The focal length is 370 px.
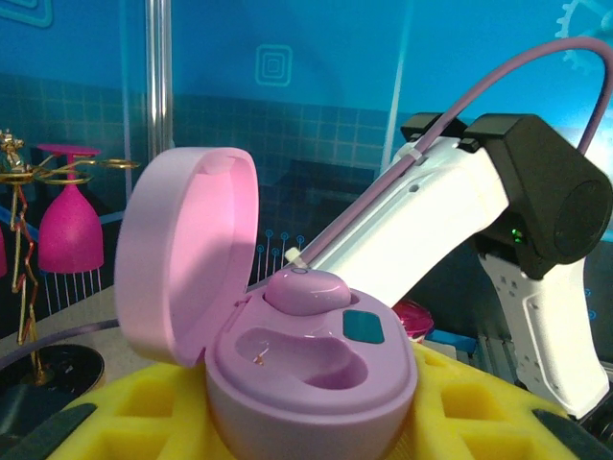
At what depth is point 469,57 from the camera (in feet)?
2.057

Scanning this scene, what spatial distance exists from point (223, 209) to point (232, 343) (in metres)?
0.037

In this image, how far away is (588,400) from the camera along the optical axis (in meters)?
0.341

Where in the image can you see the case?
(315,379)

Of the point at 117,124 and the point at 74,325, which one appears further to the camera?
the point at 117,124

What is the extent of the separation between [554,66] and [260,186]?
566 mm

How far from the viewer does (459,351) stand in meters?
0.697

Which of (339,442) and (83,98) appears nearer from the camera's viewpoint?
(339,442)

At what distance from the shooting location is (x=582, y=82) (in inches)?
23.14

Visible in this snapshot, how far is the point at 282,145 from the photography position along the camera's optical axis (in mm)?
767

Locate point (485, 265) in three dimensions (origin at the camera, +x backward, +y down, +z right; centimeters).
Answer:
(-30.7, 2.9, 14.8)

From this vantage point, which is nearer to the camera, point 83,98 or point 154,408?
point 154,408

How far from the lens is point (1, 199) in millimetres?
562

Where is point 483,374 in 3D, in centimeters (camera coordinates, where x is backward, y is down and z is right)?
(-7.3, 2.8, 3.5)

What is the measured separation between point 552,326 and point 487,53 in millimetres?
505

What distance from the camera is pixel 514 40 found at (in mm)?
602

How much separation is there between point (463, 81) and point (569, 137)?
195mm

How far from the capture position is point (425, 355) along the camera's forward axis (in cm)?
8.1
